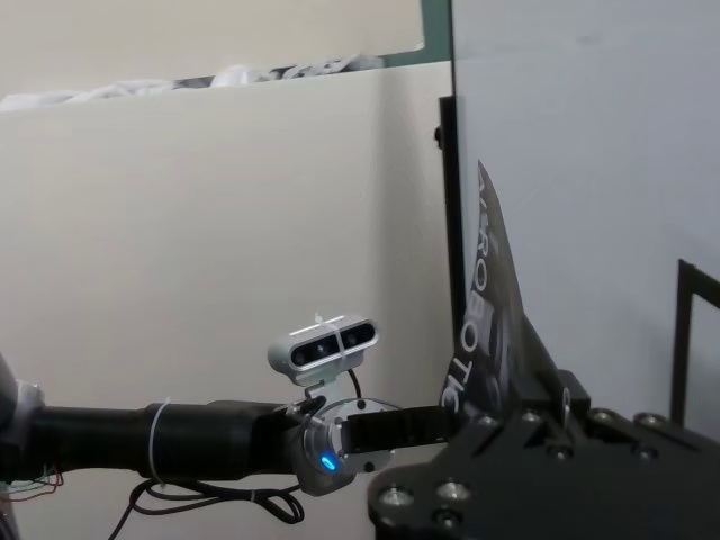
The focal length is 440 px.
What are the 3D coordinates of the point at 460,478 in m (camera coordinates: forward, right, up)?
(0.103, 0.023, -0.048)

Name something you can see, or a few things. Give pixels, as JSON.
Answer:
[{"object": "poster", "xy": [495, 316]}]

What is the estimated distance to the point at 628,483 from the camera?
101mm

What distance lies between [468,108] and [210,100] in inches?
16.99

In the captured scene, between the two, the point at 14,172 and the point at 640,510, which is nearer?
the point at 640,510

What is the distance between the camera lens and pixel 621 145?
309 mm

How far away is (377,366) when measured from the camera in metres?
0.811

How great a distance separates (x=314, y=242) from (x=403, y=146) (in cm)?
22.3

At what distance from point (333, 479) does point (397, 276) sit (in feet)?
1.421

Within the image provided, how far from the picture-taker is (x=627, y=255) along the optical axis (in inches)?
12.62

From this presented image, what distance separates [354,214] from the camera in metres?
0.767

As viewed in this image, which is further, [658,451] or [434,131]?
[434,131]

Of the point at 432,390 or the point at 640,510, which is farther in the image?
the point at 432,390

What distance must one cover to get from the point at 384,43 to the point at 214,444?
2.574ft

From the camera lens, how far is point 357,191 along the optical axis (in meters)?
0.762

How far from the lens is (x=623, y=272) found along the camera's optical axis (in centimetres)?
32.6

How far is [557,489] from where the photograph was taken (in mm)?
99

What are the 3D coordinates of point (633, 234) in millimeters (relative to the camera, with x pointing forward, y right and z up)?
(310, 191, 29)
